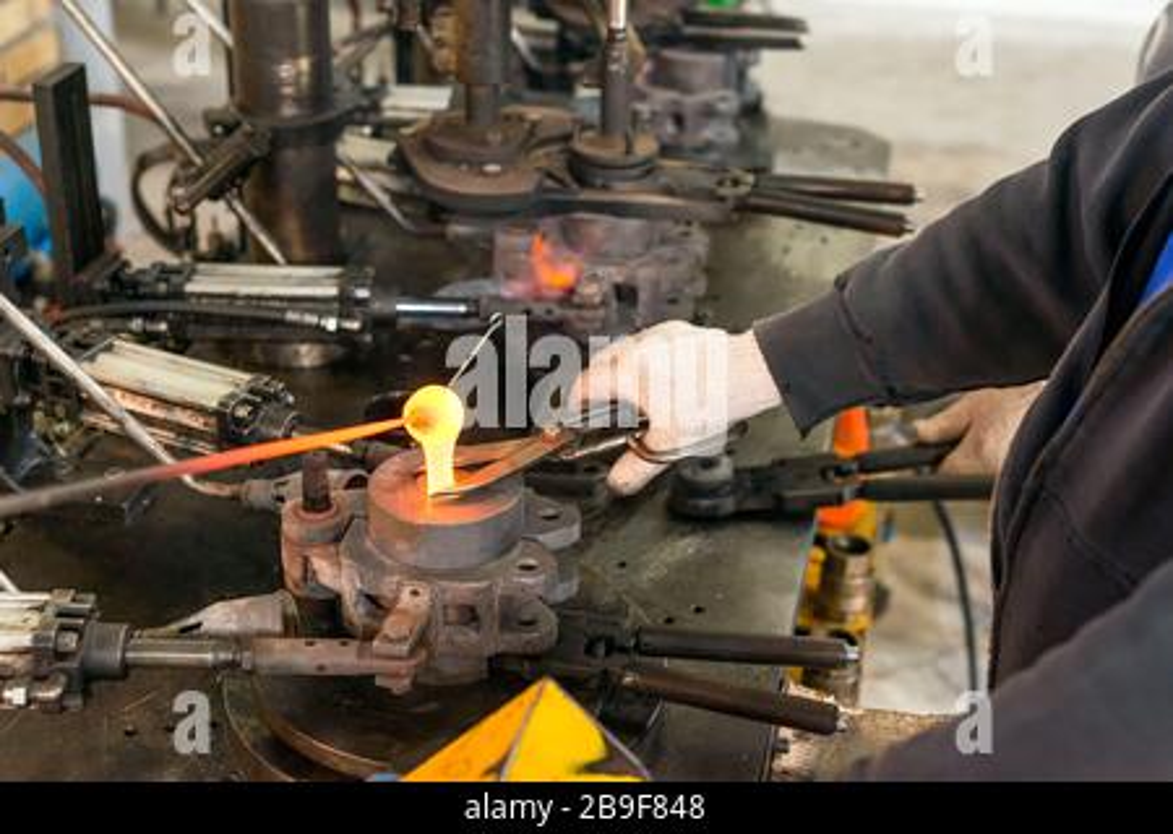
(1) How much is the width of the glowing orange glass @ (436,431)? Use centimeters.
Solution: 3 cm
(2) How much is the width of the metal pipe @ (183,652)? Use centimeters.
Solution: 2 cm
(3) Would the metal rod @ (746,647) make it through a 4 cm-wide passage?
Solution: yes
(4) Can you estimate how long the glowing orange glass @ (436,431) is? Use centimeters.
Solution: 7 cm
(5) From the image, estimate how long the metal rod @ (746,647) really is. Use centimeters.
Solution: 15 cm
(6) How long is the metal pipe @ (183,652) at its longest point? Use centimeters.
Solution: 7 cm
